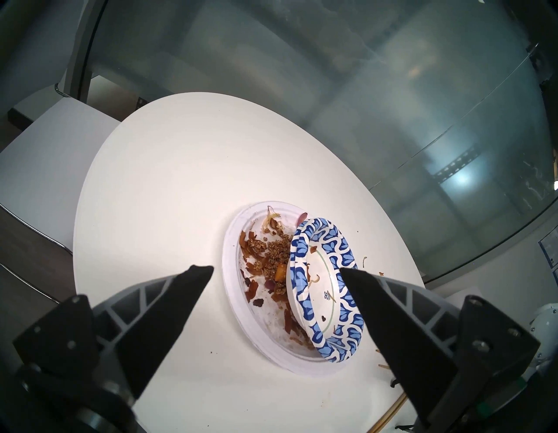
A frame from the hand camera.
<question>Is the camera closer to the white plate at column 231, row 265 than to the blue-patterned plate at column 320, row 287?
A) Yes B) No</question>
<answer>A</answer>
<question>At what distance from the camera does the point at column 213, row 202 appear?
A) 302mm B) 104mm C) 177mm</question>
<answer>A</answer>
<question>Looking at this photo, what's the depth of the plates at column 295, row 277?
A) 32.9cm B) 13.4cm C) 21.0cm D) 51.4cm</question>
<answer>C</answer>
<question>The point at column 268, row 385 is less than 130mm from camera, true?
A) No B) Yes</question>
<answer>A</answer>
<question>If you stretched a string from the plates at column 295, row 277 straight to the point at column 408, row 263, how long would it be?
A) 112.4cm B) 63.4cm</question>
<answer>B</answer>
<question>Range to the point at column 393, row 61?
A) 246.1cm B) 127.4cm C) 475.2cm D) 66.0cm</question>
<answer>D</answer>
